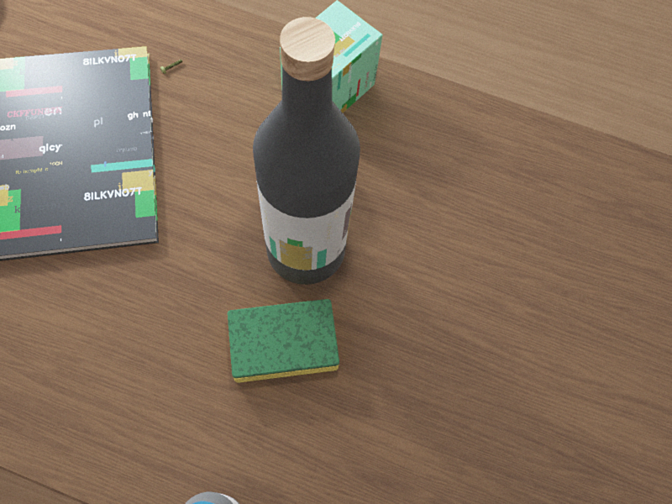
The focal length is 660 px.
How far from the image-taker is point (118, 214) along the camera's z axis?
0.630 meters

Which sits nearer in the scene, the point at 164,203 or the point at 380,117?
the point at 164,203

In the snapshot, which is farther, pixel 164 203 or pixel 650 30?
pixel 650 30

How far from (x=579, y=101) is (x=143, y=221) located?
124.7 centimetres

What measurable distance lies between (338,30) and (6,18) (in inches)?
14.81

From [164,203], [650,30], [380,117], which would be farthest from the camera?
[650,30]

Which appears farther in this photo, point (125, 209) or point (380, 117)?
point (380, 117)

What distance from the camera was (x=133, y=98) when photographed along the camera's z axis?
679 mm

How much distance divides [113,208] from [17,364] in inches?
6.48

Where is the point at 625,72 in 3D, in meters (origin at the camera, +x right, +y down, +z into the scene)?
(0.701, -0.434, 1.601)

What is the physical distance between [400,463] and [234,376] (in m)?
0.161

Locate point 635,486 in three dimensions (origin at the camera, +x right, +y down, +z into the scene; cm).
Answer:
(25.9, 20.3, 57.1)

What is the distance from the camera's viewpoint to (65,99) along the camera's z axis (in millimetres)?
675

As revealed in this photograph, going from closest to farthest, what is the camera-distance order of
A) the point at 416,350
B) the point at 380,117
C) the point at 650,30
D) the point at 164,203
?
the point at 416,350 < the point at 164,203 < the point at 380,117 < the point at 650,30

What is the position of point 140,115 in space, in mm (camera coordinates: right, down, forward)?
(-198, -139, 672)

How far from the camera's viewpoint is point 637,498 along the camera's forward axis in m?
0.567

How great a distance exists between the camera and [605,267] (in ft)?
2.120

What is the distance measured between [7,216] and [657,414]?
62.7 centimetres

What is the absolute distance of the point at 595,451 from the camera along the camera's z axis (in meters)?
0.580

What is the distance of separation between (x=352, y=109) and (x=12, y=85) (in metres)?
0.351

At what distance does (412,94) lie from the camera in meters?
0.711

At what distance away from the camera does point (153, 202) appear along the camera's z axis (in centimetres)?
63.6

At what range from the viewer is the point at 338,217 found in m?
0.508
